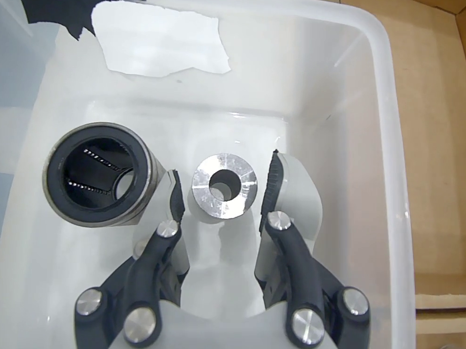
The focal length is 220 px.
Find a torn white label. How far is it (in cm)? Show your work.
Position in the image: (142, 39)
Endpoints: (95, 33), (224, 49)
Size in pixels = √((224 − 95)² + (49 − 33)²) = 130 px
True size ≈ 7.3 cm
Depth = focal length × true size / size in pixels = 220 × 7.3 / 130 = 12.4 cm
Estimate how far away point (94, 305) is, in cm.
6.6
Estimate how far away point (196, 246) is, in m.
0.173
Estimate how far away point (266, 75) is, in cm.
15.2
